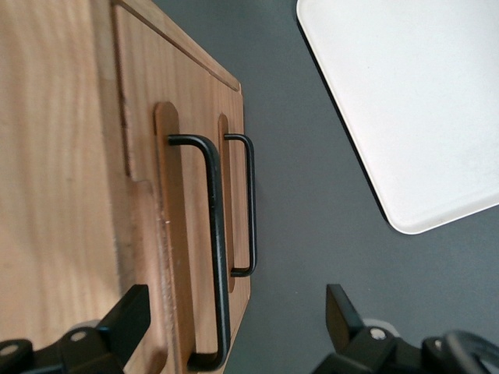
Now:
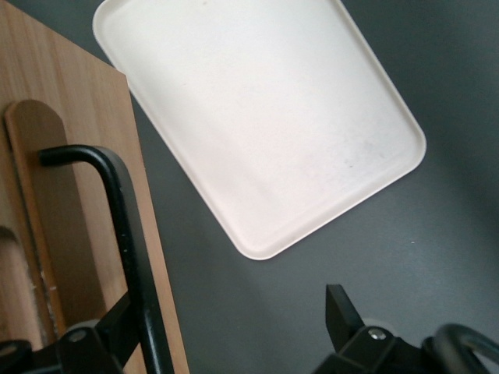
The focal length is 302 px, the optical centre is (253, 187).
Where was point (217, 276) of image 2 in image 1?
[360, 242]
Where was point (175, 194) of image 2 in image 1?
[339, 164]
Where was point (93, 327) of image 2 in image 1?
on the gripper
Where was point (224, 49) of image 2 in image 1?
[415, 39]
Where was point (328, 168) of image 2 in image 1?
[490, 162]
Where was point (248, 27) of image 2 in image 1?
[443, 20]
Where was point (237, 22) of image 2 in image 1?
[433, 15]
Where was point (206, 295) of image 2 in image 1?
[346, 257]
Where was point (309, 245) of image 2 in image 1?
[453, 229]
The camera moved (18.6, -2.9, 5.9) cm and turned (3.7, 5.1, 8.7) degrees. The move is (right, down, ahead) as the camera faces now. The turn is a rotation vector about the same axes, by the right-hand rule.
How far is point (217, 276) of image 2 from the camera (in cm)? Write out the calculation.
Same point in image 1: (360, 242)
Lens distortion: small
With the camera's turn undone = (360, 242) rotated by (-3.7, -5.1, -8.7) degrees = (340, 246)
Shift in x = 340 - 217 = 123 px
Pixels from centre = 340 - 253 = 87 px
Depth = (focal length * move right - pixels from centre * move ahead) / shift = (302 * 18.6 - 87 * 5.9) / 123 = (5617.2 - 513.3) / 123 = 5103.9 / 123 = 41.5 cm
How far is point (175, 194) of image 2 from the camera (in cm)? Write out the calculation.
Same point in image 1: (339, 164)
Lens distortion: small
With the camera's turn undone = (339, 164) rotated by (-3.7, -5.1, -8.7) degrees = (308, 173)
Shift in x = 308 - 175 = 133 px
Pixels from centre = 308 - 253 = 55 px
Depth = (focal length * move right - pixels from centre * move ahead) / shift = (302 * 18.6 - 55 * 5.9) / 133 = (5617.2 - 324.5) / 133 = 5292.7 / 133 = 39.8 cm
